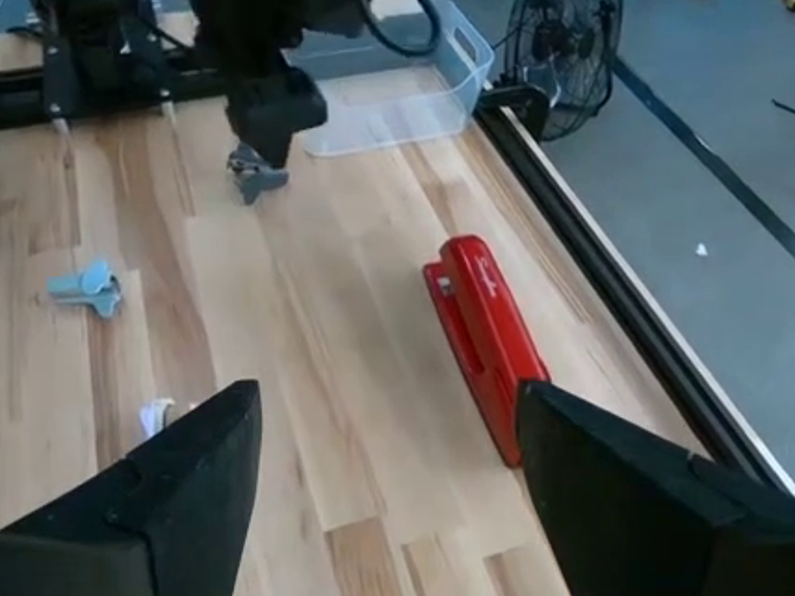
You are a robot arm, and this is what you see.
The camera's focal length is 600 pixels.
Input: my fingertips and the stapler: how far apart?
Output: around 31.5 cm
